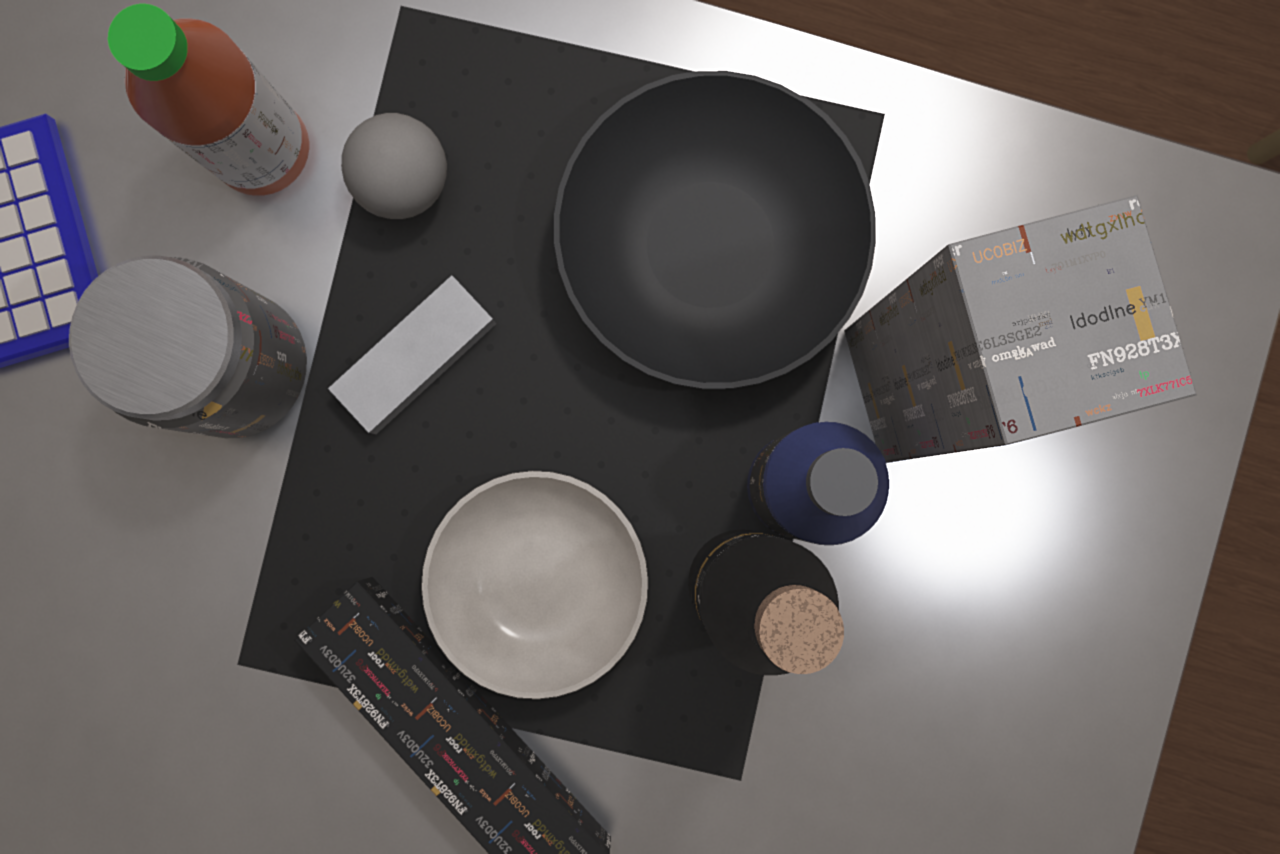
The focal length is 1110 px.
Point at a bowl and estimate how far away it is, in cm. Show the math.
Position in the image: (715, 229)
Endpoints: (554, 229), (875, 229)
Size in the image = 875 - 554 = 321 px
Real size ≈ 17.2 cm
Distance from the camera = focal length × real size / size in the image = 1110 × 17.2 / 321 = 59.5 cm
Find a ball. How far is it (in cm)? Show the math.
Position in the image: (393, 166)
Endpoints: (341, 166), (446, 166)
Size in the image = 446 - 341 = 105 px
Real size ≈ 5.5 cm
Distance from the camera = focal length × real size / size in the image = 1110 × 5.5 / 105 = 58.1 cm
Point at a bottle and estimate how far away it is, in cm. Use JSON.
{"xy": [820, 484], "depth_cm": 49.3}
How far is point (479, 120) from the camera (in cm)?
64.2
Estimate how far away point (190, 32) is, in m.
0.513
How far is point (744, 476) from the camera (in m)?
0.629
